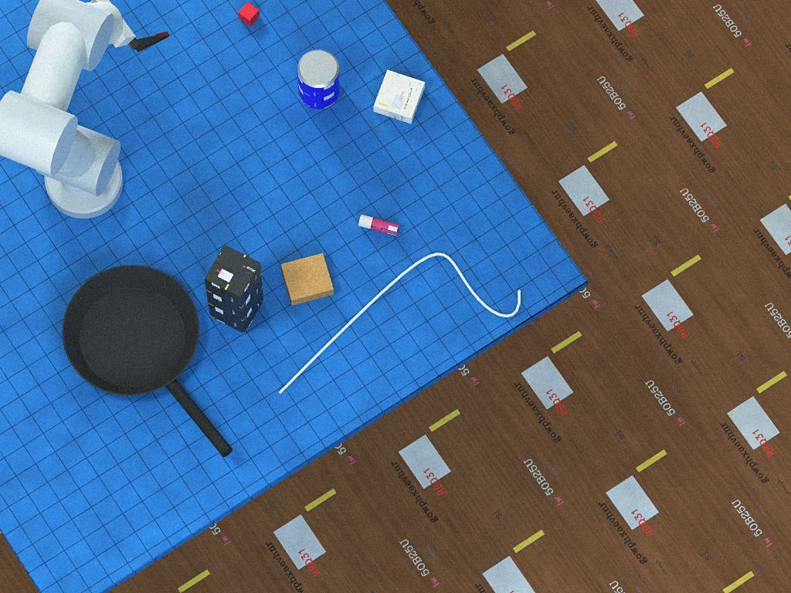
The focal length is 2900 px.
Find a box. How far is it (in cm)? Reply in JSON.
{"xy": [234, 289], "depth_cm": 491.2}
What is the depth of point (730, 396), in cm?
599.3
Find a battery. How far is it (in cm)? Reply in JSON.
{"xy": [378, 225], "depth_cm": 515.4}
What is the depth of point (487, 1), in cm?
626.0
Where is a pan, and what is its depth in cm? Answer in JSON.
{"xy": [136, 337], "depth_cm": 509.9}
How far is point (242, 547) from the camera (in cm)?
587.7
